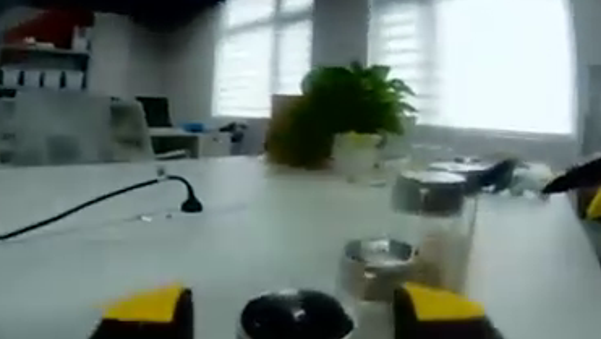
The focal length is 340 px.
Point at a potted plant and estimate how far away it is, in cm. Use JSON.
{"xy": [357, 98], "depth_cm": 104.9}
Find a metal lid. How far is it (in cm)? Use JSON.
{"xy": [428, 193], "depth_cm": 22.2}
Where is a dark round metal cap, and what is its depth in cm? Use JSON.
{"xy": [289, 325], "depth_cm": 10.4}
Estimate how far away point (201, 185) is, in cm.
77.0
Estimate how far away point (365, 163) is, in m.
0.994
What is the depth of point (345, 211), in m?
0.611
